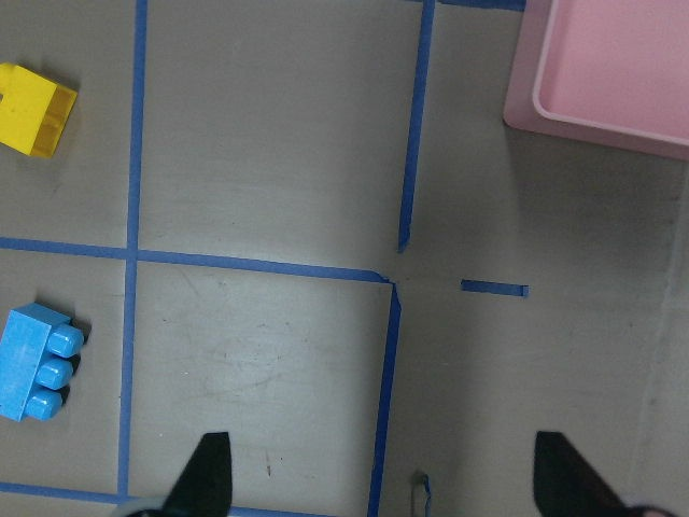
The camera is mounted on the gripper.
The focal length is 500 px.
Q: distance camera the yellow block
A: Roughly 40.5 cm.
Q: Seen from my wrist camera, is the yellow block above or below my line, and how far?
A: Just 15.2 cm up.
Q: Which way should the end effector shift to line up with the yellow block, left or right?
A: It's left for the yellow block.
